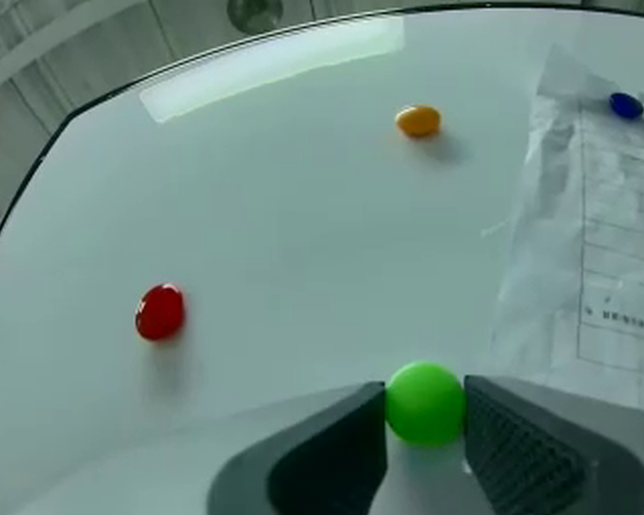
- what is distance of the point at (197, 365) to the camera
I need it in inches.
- ~5.5 in
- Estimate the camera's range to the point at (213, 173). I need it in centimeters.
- ~20.2 cm
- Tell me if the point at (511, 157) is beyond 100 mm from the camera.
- yes
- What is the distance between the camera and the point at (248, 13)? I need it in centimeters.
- ~99.8 cm
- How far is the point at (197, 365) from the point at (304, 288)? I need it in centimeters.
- ~6.0 cm
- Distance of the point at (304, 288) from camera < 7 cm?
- no
